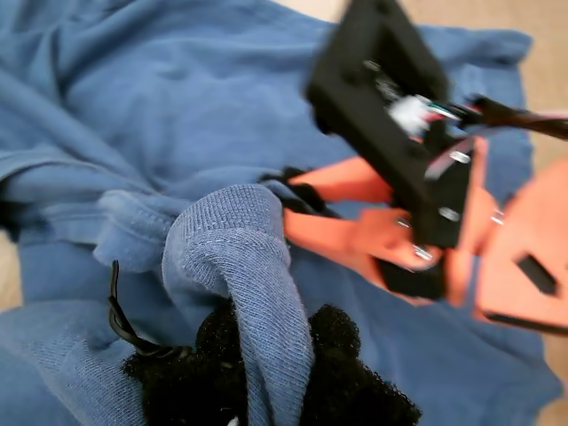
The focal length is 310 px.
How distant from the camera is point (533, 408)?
8.27 inches

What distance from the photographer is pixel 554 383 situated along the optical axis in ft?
0.698

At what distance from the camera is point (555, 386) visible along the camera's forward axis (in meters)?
0.212

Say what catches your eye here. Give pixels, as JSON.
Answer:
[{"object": "T-shirt", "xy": [240, 257]}]
